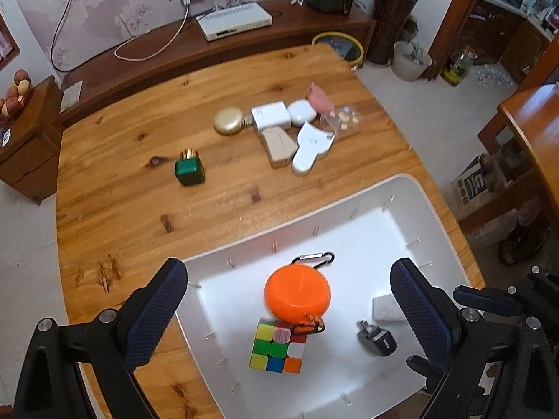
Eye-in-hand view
<question>Before I pick it up, is the gold compact wider than 0.022 m?</question>
<answer>yes</answer>
<question>Which of these is closer to the viewer: the round orange case or the gold compact?</question>
<answer>the round orange case</answer>
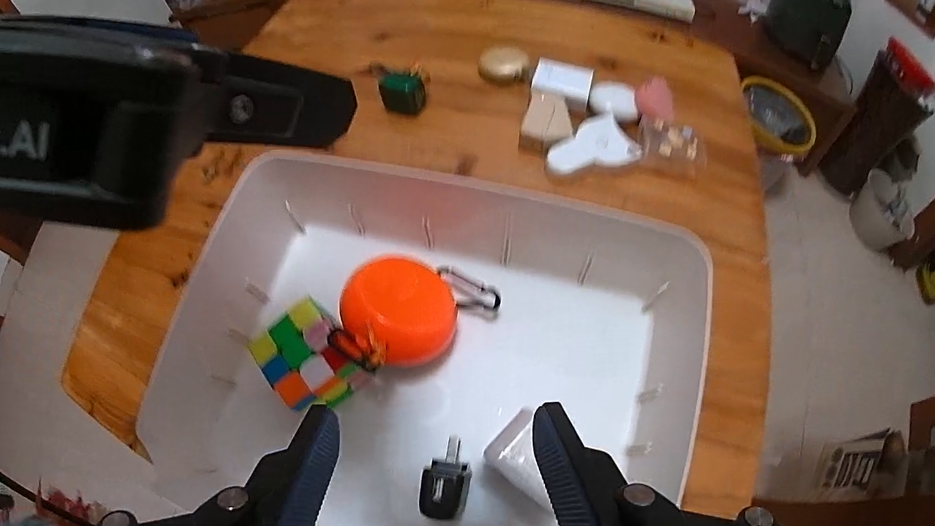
<question>Before I pick it up, is the orange round lid wider than 0.037 m?</question>
<answer>yes</answer>
<question>Which of these is closer to the viewer: the white tray or the colour cube?</question>
<answer>the colour cube</answer>
